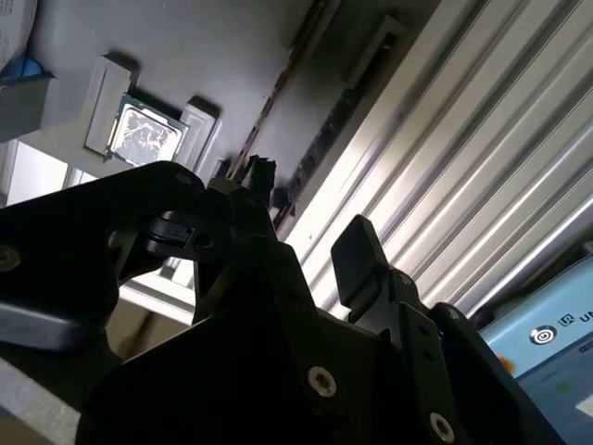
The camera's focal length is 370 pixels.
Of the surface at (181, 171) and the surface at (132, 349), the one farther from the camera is the surface at (132, 349).
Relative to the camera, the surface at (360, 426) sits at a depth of 6.6 cm.
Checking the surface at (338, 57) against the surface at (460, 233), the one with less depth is the surface at (338, 57).
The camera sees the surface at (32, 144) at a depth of 21.5 cm.
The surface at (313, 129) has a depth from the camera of 21.0 cm.
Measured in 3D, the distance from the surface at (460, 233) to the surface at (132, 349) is 42.2 cm.
